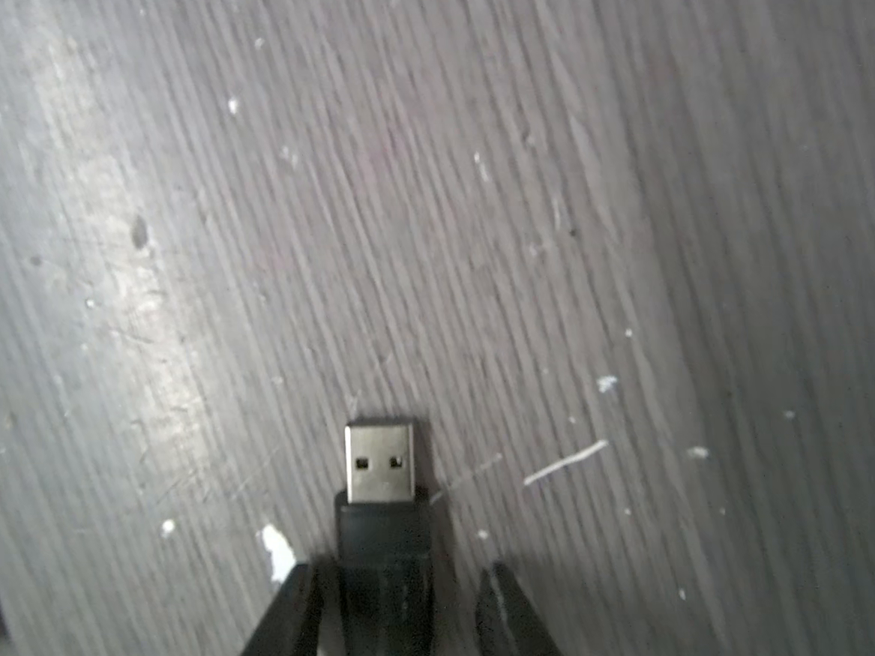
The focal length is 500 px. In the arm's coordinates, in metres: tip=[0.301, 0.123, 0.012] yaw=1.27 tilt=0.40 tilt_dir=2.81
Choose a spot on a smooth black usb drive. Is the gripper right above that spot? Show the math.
Smooth black usb drive: pixel (384, 510)
Where the gripper would land: (413, 587)
Gap right in the picture ≈ -0.005 m
Gap up in the picture ≈ 0.018 m
Picture right, in the arm's axes = (cos(yaw), sin(yaw)) = (cos(1.27), sin(1.27)) = (0.296, 0.955)
Picture up, in the arm's axes = (-sin(yaw), cos(yaw)) = (-0.955, 0.296)
Move = gap right × picture right + gap up × picture up = -0.005 × (0.296, 0.955) + 0.018 × (-0.955, 0.296) = (-0.019, 0.001) m
Target = tip + move = (0.301, 0.123) + (-0.019, 0.001) = (0.282, 0.124) m
Distance to move = √((-0.019)² + 0.001²) = 0.019 m
Lined up (within 0.02 m)? 0.019 < 0.02, so yes
